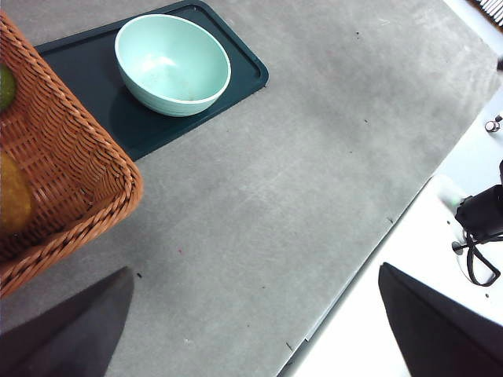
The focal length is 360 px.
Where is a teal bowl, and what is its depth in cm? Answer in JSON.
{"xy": [174, 64], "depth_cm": 43.4}
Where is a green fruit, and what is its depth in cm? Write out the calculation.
Position in the image: (8, 82)
Edge pixels: (8, 67), (8, 106)
Size in the image = 106 - 67 = 39 px
Physical size ≈ 3.5 cm
Distance = focal length * physical size / size in the image = 360 * 3.5 / 39 = 32.3 cm
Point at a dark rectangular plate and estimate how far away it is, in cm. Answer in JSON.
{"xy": [82, 59], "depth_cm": 40.2}
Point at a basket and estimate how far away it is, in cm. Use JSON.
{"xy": [86, 184], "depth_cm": 32.6}
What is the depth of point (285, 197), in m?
0.425
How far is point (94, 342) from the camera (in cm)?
9.9
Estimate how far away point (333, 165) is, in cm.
47.7
